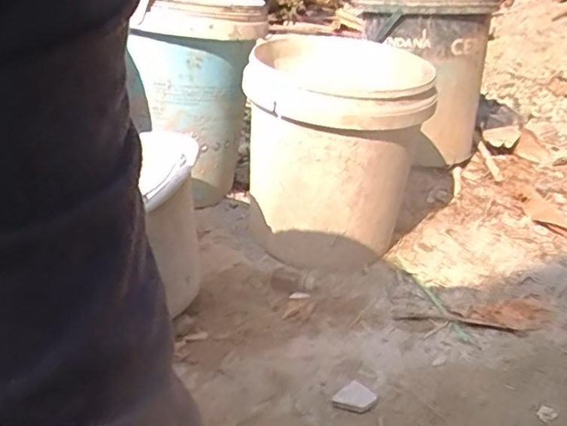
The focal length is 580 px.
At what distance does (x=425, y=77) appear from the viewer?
89.4 cm

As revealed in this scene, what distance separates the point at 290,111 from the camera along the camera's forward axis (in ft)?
2.773

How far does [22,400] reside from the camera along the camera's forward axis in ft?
0.472

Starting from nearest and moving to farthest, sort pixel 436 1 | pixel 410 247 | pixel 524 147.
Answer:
pixel 410 247 → pixel 436 1 → pixel 524 147

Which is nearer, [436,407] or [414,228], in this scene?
[436,407]

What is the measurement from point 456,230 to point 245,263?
1.437ft

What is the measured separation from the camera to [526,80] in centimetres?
207.2

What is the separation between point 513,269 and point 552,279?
0.065 meters

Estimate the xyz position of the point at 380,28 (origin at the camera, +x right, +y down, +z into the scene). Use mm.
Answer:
(211, -399, 1256)

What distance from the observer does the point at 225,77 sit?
98.9cm

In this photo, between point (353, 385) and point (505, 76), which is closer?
point (353, 385)

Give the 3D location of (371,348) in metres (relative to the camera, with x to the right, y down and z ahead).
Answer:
(0.122, 0.186, 0.797)

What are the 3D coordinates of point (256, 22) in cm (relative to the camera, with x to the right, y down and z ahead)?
(-4.5, -31.0, 94.2)

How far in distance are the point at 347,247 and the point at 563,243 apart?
480 millimetres

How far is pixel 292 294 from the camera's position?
0.893m

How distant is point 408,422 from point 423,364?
114mm

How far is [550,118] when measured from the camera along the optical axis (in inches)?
74.83

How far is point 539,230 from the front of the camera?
1164 millimetres

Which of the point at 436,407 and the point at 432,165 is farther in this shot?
the point at 432,165

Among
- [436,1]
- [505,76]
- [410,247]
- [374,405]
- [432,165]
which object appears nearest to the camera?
[374,405]

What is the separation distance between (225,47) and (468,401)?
66.6 centimetres

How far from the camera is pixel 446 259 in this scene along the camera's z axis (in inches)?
41.07

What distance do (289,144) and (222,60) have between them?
0.219 meters
